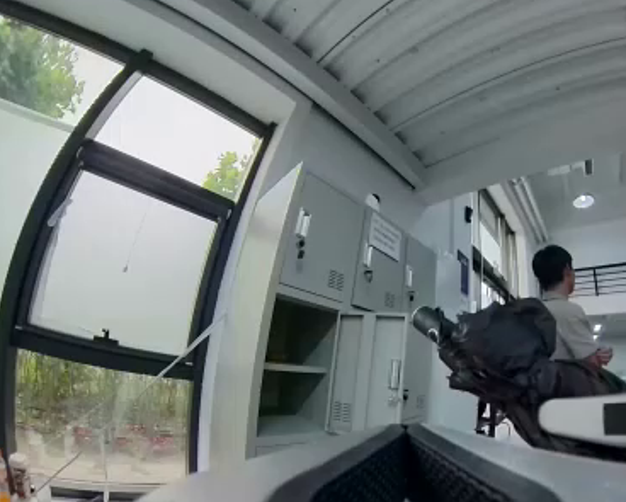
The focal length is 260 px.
Q: How far does the camera sit from pixel (239, 108)?
A: about 165.6 cm
Q: Does the camera see pixel (490, 82) at a greater distance than pixel (225, 409)? Return a boolean.
A: true
Q: Tell me the distance from the viewpoint to pixel (203, 302).
A: about 131.8 cm
Q: Depth of pixel (555, 407) from the viewer?
A: about 9.6 cm
Q: Could you estimate how far pixel (473, 421) is from the camera?
A: about 119.0 cm
Q: What depth does the camera see pixel (412, 121) at?
A: about 169.9 cm
Q: Give an estimate of the distance between pixel (239, 108) and pixel (490, 82).
A: about 156.5 cm
Q: Give an estimate of the distance between pixel (555, 407) and pixel (412, 121).
A: about 199.0 cm
